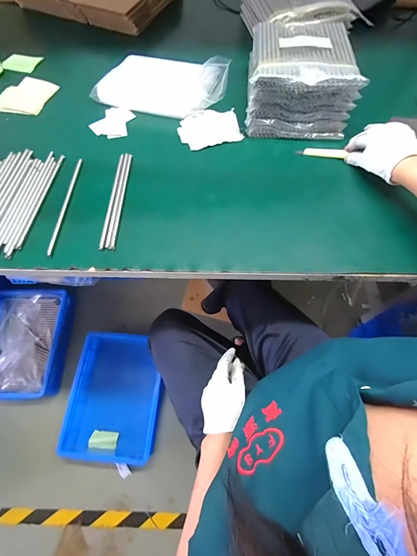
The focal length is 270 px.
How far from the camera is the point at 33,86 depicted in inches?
24.64

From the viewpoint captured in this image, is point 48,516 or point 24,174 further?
point 48,516

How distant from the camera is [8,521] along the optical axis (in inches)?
34.72

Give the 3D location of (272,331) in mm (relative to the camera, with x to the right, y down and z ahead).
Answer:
(130, 109, 549)

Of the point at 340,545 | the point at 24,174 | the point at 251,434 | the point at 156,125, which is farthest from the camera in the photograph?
the point at 156,125

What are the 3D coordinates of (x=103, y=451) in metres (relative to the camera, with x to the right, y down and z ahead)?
(-0.364, 0.600, 0.939)

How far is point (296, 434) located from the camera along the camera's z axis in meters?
0.228

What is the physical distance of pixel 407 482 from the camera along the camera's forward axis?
0.145 m

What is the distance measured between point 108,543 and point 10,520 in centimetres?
33.7

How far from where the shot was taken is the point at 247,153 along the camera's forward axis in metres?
0.562

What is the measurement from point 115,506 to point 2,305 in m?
0.844

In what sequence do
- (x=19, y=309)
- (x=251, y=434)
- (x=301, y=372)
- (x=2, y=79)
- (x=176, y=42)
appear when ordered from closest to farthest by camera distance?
(x=251, y=434)
(x=301, y=372)
(x=2, y=79)
(x=176, y=42)
(x=19, y=309)

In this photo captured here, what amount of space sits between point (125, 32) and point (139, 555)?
1.501 m

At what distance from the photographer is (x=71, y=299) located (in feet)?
3.713

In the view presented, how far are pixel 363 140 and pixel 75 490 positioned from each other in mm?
1283

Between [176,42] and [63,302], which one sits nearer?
[176,42]

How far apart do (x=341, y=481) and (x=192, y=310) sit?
93.9cm

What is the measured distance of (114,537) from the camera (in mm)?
857

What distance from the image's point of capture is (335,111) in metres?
0.508

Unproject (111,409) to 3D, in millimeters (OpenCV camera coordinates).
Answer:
(-359, 488, 1005)

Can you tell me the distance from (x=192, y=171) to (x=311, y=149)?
0.783ft

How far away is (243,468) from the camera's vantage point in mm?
233
